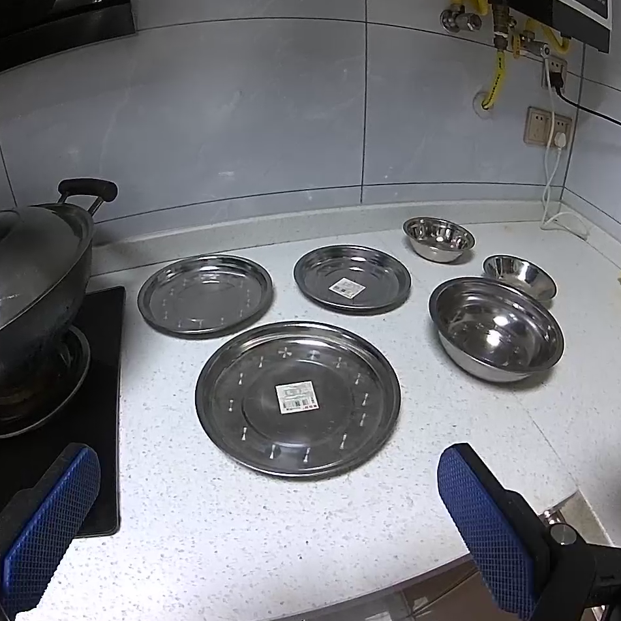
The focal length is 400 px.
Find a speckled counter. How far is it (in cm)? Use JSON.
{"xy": [237, 520], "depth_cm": 31.8}
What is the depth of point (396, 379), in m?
0.421
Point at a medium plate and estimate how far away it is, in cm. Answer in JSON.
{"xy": [205, 295], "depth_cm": 58.0}
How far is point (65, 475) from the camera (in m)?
0.090
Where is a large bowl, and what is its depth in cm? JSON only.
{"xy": [496, 327], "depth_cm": 48.3}
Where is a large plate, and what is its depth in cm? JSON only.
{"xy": [299, 399], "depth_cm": 42.0}
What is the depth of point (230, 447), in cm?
36.7
